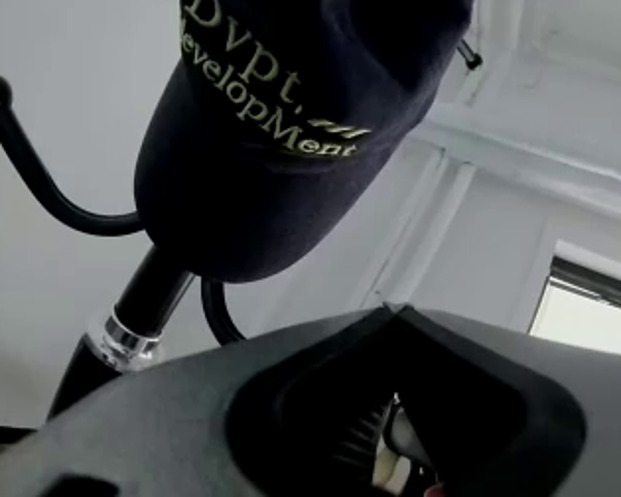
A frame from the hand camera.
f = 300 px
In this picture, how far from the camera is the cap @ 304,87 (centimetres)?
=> Around 8 cm.
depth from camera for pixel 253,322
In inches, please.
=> Around 59 in.
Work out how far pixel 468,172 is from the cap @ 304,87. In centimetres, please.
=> Around 166 cm.
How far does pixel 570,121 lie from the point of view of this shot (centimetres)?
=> Around 122 cm.
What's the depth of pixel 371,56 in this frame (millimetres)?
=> Around 68 mm.
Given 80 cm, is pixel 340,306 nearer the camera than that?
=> No.
